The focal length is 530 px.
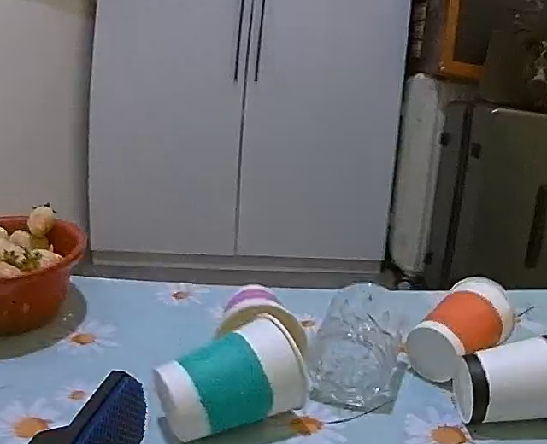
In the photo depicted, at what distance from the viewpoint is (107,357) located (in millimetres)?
438

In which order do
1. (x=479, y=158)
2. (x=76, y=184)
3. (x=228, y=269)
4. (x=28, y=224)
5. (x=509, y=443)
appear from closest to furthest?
1. (x=509, y=443)
2. (x=28, y=224)
3. (x=479, y=158)
4. (x=76, y=184)
5. (x=228, y=269)

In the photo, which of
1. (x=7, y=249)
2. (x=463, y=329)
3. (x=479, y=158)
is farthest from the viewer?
(x=479, y=158)

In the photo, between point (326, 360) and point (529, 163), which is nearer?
point (326, 360)

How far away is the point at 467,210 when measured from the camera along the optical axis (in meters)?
1.28

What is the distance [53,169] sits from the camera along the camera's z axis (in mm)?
1429

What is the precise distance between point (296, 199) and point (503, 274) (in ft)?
2.36

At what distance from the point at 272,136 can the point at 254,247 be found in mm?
373

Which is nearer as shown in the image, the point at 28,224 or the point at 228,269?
the point at 28,224

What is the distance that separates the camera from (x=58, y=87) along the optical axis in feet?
4.58

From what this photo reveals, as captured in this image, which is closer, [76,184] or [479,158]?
[479,158]

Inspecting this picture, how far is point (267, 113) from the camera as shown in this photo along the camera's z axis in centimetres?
164.3

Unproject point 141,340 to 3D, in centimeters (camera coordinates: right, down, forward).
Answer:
(-12.4, 10.8, 47.2)

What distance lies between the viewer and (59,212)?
1491mm

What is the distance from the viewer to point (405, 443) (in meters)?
0.34

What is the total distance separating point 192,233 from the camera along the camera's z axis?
1743mm

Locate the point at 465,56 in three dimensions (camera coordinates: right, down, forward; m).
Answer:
(0.519, -0.463, 1.343)

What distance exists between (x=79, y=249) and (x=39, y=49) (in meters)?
0.98

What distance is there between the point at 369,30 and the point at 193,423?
4.911ft

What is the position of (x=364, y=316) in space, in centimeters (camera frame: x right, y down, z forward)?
(7.0, 7.4, 40.2)

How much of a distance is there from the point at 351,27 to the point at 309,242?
28.16 inches

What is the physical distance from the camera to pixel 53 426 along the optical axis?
0.34 m

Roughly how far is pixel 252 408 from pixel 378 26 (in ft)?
4.87
